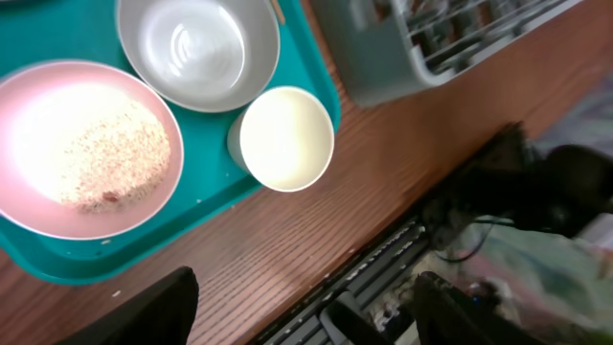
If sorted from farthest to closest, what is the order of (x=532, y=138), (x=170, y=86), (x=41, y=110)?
(x=532, y=138) → (x=170, y=86) → (x=41, y=110)

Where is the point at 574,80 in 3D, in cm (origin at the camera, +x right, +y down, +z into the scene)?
(49.2, -17.0, 56.8)

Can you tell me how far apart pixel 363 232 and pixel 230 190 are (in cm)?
17.2

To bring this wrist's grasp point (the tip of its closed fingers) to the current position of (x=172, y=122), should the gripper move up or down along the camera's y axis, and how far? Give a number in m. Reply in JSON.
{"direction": "up", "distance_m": 0.072}

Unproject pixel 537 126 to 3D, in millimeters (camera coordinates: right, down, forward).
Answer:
(394, -79, 527)

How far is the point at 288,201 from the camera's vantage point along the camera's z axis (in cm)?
32.9

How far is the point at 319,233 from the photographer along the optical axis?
348mm

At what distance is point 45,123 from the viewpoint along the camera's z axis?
0.211 meters

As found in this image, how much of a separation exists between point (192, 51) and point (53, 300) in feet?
0.760

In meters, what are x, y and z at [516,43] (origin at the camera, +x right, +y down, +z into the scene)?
(0.331, -0.205, 0.487)

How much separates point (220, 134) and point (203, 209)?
7.1cm

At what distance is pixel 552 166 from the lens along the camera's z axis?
30.1cm

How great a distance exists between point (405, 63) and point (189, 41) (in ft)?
0.622

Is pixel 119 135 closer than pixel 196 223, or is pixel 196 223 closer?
pixel 119 135

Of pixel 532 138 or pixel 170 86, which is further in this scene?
pixel 532 138

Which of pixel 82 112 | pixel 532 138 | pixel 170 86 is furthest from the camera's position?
pixel 532 138

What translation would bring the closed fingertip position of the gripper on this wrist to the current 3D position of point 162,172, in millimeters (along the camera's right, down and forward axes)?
(-116, -34, 155)

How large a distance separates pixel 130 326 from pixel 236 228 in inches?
9.62

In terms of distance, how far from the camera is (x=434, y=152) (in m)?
0.421

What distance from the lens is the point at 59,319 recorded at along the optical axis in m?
0.246

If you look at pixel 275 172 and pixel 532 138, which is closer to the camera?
pixel 275 172

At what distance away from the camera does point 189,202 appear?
283 mm

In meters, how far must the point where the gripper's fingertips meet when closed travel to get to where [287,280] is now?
0.254

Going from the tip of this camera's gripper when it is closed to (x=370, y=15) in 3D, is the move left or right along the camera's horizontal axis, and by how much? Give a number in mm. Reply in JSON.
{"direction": "right", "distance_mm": 57}

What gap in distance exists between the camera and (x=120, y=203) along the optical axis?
0.244 m

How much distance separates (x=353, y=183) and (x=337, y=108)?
0.090 meters

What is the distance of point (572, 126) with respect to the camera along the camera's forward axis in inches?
30.94
